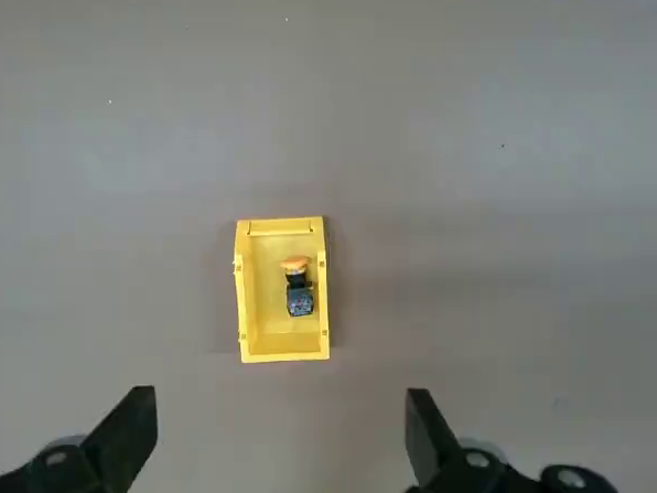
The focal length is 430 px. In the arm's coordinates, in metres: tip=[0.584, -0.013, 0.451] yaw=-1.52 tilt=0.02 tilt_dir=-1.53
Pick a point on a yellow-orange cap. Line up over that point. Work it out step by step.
Yellow-orange cap: pixel (294, 263)
Spot straight below the gripper: (297, 252)
Error right in the image ≈ -0.004 m
Error up in the image ≈ -0.013 m
Image right, in the arm's axes = (cos(yaw), sin(yaw)) = (cos(-1.52), sin(-1.52)) = (0.051, -0.999)
Image up, in the arm's axes = (-sin(yaw), cos(yaw)) = (0.999, 0.051)
Move = error right * image right + error up * image up = -0.004 * (0.051, -0.999) + (-0.013) * (0.999, 0.051) = (-0.013, 0.003) m
Goal = tip + move = (0.584, -0.013) + (-0.013, 0.003) = (0.571, -0.010) m
Length of the move = sqrt((-0.013)^2 + 0.003^2) = 0.013 m
Lined up before the move (within 0.02 m)? 0.013 < 0.02, so yes
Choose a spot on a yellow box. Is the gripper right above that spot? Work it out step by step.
Yellow box: pixel (245, 300)
Spot straight below the gripper: (297, 252)
Error right in the image ≈ -0.067 m
Error up in the image ≈ -0.055 m
Image right, in the arm's axes = (cos(yaw), sin(yaw)) = (cos(-1.52), sin(-1.52)) = (0.051, -0.999)
Image up, in the arm's axes = (-sin(yaw), cos(yaw)) = (0.999, 0.051)
Move = error right * image right + error up * image up = -0.067 * (0.051, -0.999) + (-0.055) * (0.999, 0.051) = (-0.058, 0.064) m
Goal = tip + move = (0.584, -0.013) + (-0.058, 0.064) = (0.526, 0.051) m
Length of the move = sqrt((-0.058)^2 + 0.064^2) = 0.086 m
Lined up (within 0.02 m)? 0.086 >= 0.02, so no
